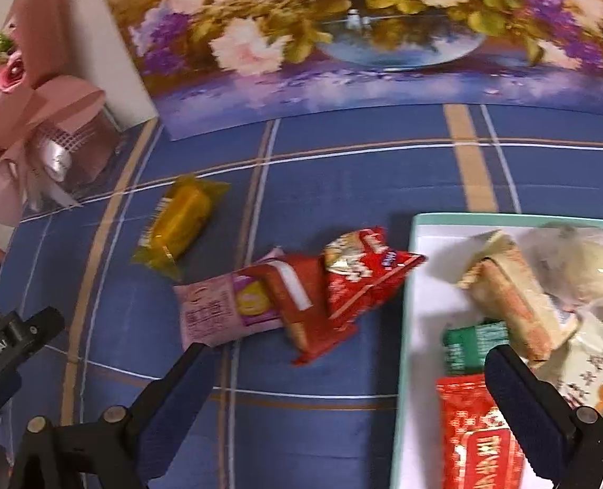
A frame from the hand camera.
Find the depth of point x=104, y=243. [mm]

364 millimeters

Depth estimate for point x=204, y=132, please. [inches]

15.5 inches

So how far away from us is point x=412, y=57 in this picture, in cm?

27.6 centimeters

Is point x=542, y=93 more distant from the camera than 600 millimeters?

nope

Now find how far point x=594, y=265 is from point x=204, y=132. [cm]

43.5 centimeters

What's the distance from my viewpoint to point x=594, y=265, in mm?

148 millimeters

